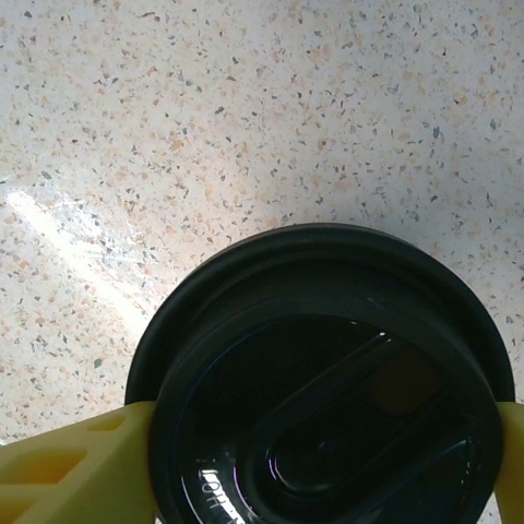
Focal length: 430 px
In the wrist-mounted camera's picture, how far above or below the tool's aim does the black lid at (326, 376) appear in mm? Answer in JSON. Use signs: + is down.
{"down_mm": -15}
